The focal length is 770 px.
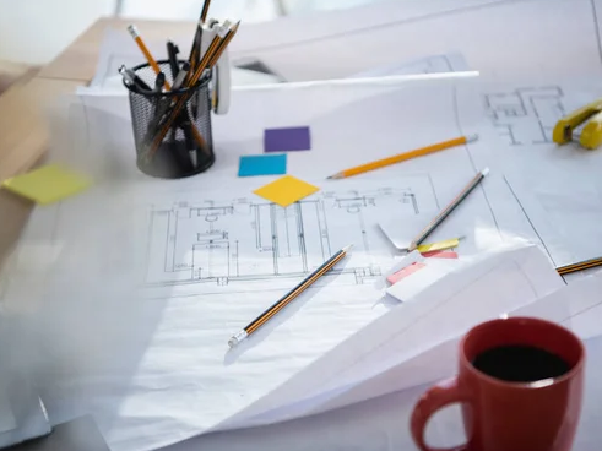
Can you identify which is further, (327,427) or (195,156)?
(195,156)

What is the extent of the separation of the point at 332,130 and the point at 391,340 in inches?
15.1

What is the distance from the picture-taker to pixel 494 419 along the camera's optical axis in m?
0.36

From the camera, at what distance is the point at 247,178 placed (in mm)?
759

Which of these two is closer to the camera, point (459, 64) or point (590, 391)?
point (590, 391)

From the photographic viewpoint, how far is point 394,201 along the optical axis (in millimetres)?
705

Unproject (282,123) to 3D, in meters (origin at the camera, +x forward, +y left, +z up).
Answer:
(0.84, 0.02, 0.11)

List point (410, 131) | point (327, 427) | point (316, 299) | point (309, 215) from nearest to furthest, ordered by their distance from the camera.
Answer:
point (327, 427) < point (316, 299) < point (309, 215) < point (410, 131)

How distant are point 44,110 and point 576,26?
2.02 ft

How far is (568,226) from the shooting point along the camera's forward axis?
0.65 metres

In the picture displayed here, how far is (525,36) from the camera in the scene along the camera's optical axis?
0.91m

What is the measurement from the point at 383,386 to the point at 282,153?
0.38 meters

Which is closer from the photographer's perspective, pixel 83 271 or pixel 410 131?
pixel 83 271

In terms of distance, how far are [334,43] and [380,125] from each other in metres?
0.15

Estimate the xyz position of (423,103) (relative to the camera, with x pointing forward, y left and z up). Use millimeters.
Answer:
(846, -135, 134)

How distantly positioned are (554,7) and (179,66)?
46cm

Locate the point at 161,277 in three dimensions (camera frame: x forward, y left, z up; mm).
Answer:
(611, 110, -41)

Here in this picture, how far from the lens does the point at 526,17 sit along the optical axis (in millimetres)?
915

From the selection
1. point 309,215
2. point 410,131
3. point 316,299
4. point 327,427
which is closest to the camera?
point 327,427

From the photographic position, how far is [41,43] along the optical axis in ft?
3.10

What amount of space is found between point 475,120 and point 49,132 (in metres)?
0.45

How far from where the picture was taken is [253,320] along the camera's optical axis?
0.55 metres

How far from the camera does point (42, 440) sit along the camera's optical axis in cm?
45
